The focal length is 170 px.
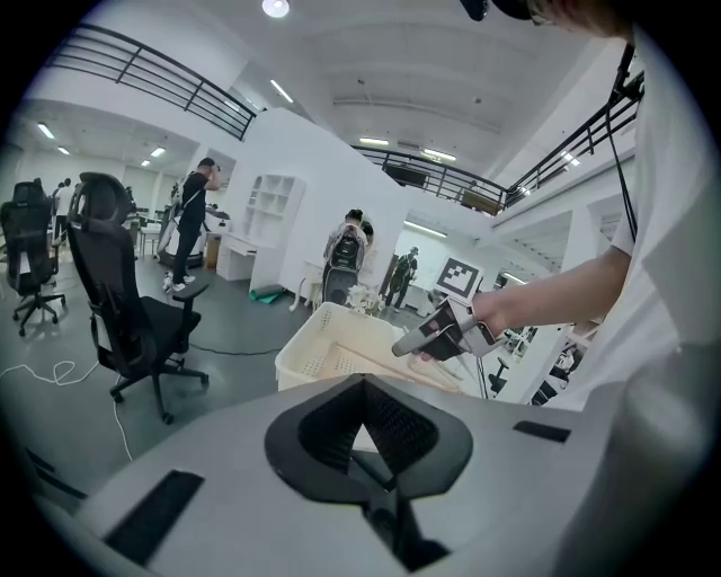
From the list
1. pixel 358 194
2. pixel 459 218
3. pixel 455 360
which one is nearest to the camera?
pixel 455 360

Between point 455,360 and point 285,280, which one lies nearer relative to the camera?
point 455,360

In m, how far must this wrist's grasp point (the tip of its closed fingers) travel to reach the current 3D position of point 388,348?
0.483

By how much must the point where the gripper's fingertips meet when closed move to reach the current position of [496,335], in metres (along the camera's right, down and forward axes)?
(0.214, 0.018, 0.120)

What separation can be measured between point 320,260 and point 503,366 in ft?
9.482

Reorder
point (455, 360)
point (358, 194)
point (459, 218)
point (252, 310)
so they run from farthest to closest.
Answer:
point (459, 218) > point (358, 194) > point (252, 310) > point (455, 360)

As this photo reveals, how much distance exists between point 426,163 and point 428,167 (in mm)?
110

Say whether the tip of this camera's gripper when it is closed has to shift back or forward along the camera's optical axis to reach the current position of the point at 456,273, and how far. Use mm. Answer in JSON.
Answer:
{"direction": "forward", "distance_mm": 136}

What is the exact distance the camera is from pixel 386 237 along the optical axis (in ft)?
7.550

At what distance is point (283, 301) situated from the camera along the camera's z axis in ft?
8.267

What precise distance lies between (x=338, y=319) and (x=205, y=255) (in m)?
3.351

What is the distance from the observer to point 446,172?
131.33 inches

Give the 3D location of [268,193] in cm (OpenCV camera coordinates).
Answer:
(-152.8, -165.6, 243.9)

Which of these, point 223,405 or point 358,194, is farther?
point 358,194

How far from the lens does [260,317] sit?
6.386ft

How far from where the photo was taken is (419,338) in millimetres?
262

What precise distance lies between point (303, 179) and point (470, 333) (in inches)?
123.16

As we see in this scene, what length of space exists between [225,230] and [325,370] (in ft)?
12.818

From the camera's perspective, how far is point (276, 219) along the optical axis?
8.276ft

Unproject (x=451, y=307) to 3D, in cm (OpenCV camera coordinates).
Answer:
(13.8, 2.4, 23.9)

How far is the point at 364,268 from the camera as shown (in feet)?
7.895

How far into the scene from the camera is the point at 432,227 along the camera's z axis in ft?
13.987

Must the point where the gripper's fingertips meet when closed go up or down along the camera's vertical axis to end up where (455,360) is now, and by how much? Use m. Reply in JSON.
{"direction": "down", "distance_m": 0.311}

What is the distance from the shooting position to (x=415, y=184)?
11.726ft

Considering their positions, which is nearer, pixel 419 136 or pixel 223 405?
pixel 223 405

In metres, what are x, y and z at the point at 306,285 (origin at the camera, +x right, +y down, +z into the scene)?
(-0.740, -0.082, 2.336)

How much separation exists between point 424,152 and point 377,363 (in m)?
7.351
